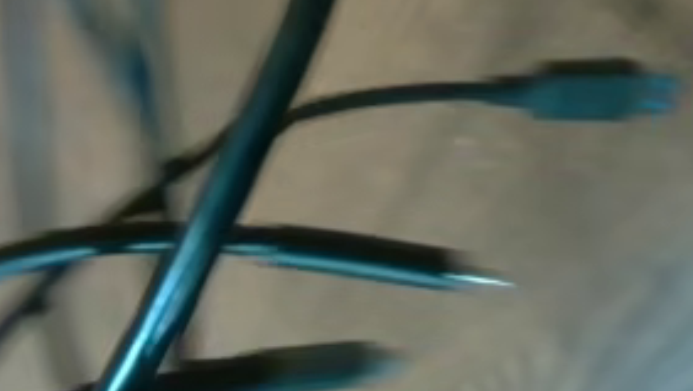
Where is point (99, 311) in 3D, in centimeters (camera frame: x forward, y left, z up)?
(94.4, 27.2, -12.8)

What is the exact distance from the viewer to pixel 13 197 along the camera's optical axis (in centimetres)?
83.8

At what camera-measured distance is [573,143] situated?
0.25 m

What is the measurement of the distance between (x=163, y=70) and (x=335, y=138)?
0.11m

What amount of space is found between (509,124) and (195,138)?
0.23 metres

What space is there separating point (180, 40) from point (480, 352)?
0.21 meters

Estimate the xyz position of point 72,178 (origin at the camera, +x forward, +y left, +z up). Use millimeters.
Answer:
(649, 209, 15)

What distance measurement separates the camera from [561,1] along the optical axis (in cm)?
21.2

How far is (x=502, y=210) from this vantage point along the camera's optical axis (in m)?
0.30

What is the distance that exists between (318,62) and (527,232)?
10.4 cm

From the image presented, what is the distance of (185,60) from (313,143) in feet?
0.25

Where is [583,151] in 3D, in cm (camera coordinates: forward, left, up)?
(24.8, -7.6, 1.4)

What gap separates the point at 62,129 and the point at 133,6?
0.743 feet

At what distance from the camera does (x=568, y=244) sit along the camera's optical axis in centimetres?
28.8

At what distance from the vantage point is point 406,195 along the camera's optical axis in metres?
0.34

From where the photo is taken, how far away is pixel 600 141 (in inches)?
9.43

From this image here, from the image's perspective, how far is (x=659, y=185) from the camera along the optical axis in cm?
23.6

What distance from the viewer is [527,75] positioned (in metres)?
0.24
